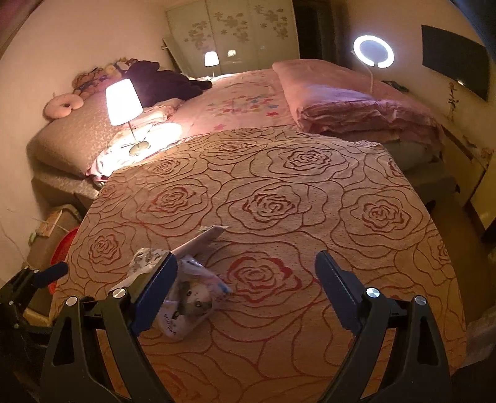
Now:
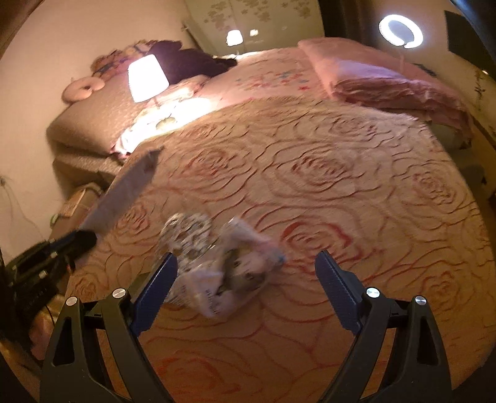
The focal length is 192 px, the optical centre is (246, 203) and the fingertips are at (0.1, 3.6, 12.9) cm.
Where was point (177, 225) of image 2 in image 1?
[143, 258]
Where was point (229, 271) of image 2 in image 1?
[182, 299]
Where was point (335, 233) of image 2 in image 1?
[277, 267]
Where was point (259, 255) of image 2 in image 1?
[206, 287]
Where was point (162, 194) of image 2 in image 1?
[131, 228]
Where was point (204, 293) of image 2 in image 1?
[163, 316]
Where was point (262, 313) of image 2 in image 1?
[213, 334]
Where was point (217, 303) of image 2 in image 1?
[174, 325]
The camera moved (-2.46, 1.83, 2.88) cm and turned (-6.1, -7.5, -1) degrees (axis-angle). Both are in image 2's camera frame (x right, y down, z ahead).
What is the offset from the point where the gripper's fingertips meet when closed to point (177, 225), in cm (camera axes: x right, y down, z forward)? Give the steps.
In image 1: (143, 258)
Lens distortion: too large to triangulate
Depth ≈ 18.8 cm
Right of the camera ≈ -7.1 cm
Down from the camera ≈ 2.2 cm
From the fingertips = (right, down, depth) − fingertips = (-7.1, 2.2, 18.8) − (0.1, 3.6, 12.9) = (-7.2, -1.4, 5.9) cm
Between the fingers? no
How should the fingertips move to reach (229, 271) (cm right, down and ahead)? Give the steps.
In image 1: (182, 299)
Lens distortion: too large to triangulate
Depth ≈ 13.3 cm
Right of the camera ≈ -1.2 cm
Down from the camera ≈ 4.9 cm
From the fingertips = (right, down, depth) − fingertips = (-1.2, 4.9, 13.3) − (0.1, 3.6, 12.9) = (-1.3, 1.3, 0.4) cm
Between the fingers? maybe
